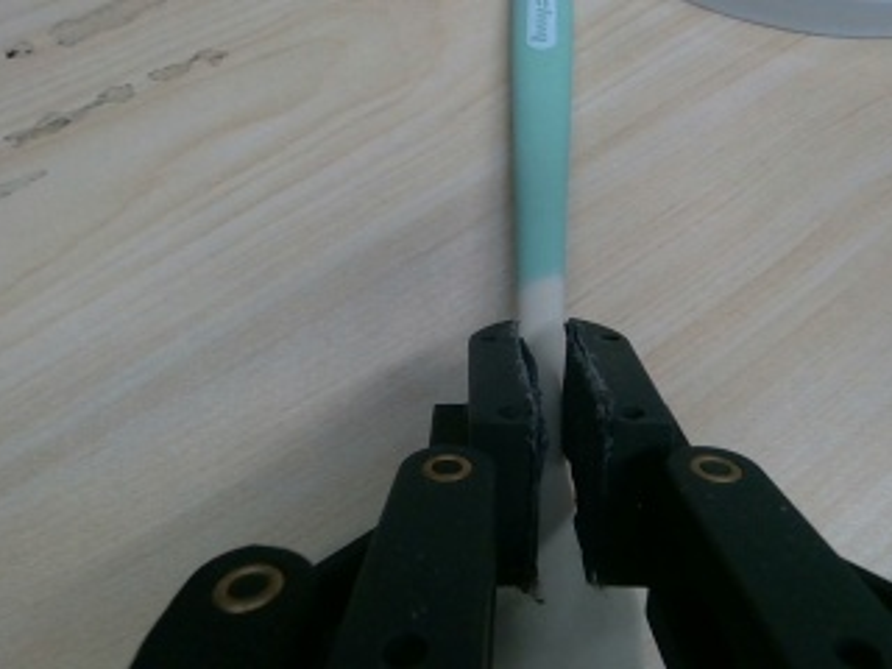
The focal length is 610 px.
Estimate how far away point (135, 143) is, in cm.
13.7
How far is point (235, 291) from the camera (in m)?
0.127
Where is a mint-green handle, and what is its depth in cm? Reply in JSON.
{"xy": [536, 221], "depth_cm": 13.3}
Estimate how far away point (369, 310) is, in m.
0.128
